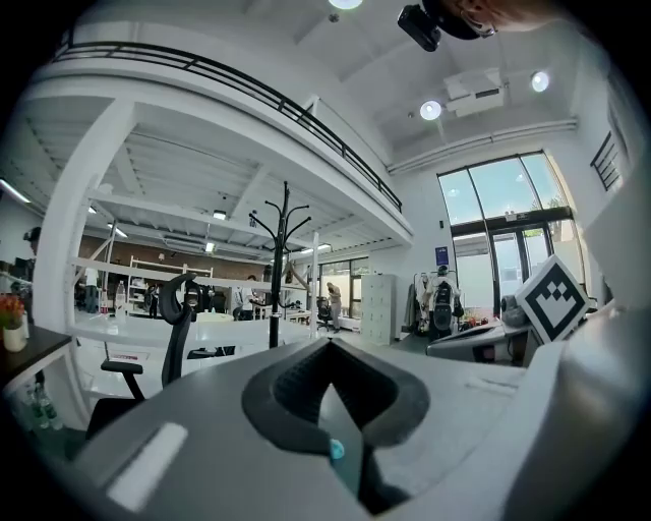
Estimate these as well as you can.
<question>For the log: distance between the rack located at (x=277, y=266) and the spot at (x=369, y=248), in meters? Answer in JSON.</question>
<answer>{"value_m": 4.1}</answer>
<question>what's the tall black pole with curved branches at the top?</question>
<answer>it looks like a coat stand.</answer>
<question>whats closer to the camera the rack located at (x=277, y=266) or the spot at (x=286, y=163)
Answer in JSON.</question>
<answer>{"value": "rack located at (x=277, y=266)"}</answer>
<question>Tell me how far into the scene the spot at (x=374, y=279) sits, measured from the camera. Give it in meters. Answer in JSON.</question>
<answer>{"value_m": 4.0}</answer>
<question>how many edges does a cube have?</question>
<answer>a cube has 12 edges.</answer>
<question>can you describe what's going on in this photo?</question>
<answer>it's a wide fisheye view of a bright, high-ceilinged workspace with a railed upper level, desks and a few people in the background. a dark gripper sits over a grey surface up close, and tall windows and a glass door are on the right.</answer>
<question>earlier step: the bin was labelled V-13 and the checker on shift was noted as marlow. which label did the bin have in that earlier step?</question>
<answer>it was V-13.</answer>
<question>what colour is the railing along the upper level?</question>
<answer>the railing is black.</answer>
